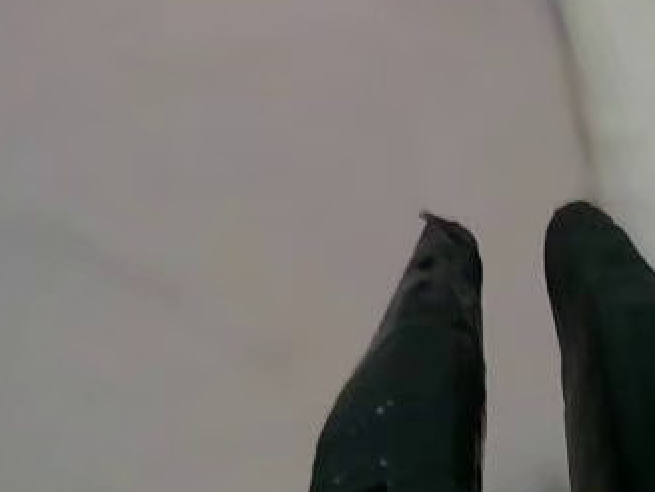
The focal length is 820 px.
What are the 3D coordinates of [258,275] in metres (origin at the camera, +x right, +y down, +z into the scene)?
(-0.038, 0.016, 0.484)

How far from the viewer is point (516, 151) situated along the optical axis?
45.0 cm

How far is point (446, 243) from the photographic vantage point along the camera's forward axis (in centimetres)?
9.8

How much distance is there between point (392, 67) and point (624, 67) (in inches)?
6.57

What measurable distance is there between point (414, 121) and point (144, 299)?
0.19 m

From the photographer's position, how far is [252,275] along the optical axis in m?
0.49

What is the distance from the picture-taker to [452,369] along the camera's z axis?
0.07m

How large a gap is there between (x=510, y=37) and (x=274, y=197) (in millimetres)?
175

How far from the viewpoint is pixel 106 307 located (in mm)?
514

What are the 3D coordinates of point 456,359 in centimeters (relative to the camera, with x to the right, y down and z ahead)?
(1.2, 1.0, 7.4)

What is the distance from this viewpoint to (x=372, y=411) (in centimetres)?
7.1

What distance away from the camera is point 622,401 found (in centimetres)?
6.7

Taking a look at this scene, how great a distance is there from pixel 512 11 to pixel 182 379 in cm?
29.4

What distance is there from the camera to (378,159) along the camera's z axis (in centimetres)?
48.9

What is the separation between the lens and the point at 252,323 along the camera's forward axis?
1.542 feet

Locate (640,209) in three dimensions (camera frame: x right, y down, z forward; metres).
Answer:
(0.139, -0.016, 0.354)

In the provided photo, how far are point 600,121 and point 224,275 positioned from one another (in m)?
0.23
